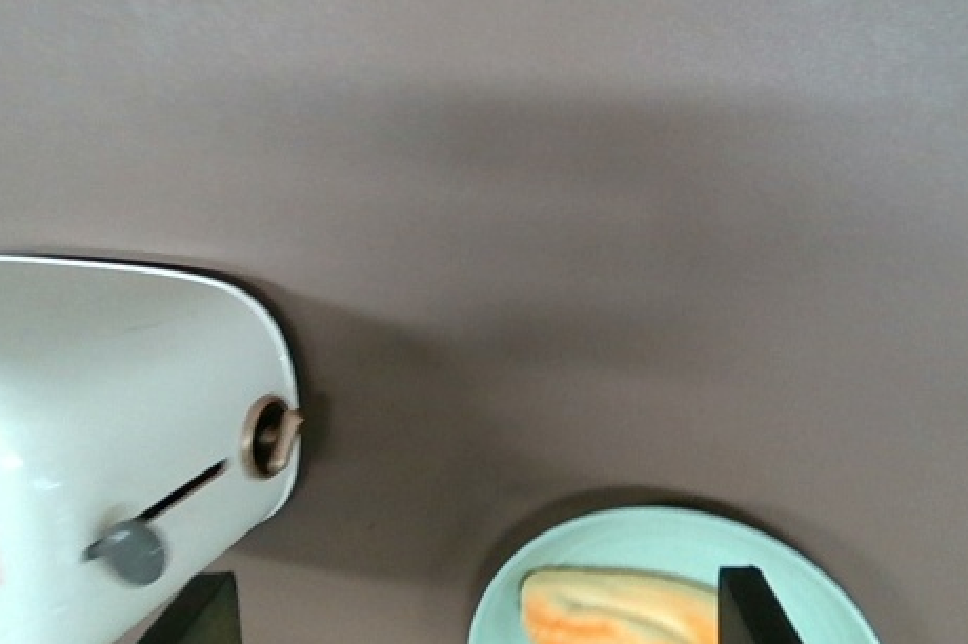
### How wide should I open the fingers to get around the toaster button?
1.0 inches

